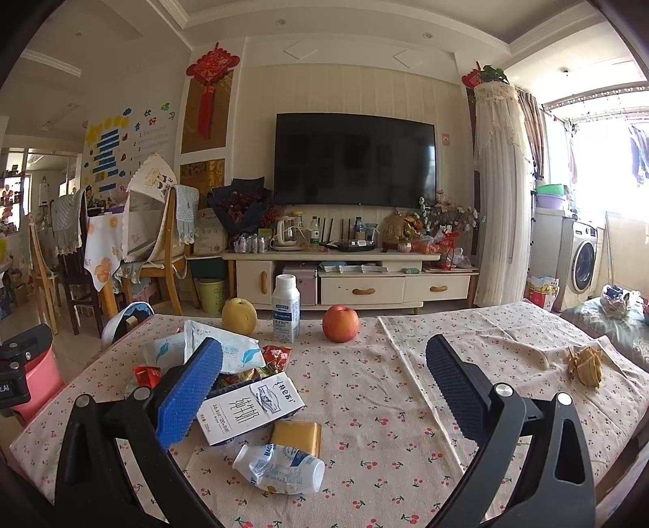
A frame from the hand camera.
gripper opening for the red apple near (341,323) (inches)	3
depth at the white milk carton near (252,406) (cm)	25
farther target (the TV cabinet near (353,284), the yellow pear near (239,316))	TV cabinet
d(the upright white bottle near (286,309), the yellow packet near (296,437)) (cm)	27
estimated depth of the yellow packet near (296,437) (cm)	25
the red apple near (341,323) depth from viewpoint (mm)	491
